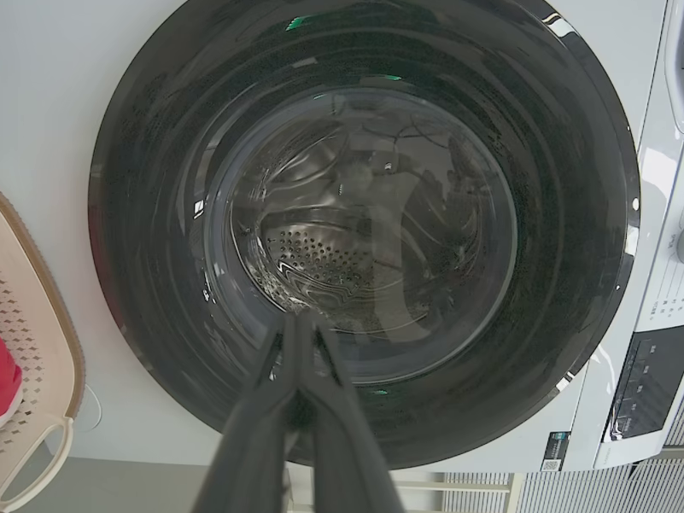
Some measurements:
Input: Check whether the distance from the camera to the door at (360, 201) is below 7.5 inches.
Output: Nope.
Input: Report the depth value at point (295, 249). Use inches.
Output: 16.4
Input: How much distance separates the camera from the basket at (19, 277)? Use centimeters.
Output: 38.4
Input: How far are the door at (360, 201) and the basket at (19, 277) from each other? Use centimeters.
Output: 34.3
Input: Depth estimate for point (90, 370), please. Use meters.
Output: 0.459
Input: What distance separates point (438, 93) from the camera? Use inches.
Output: 13.0
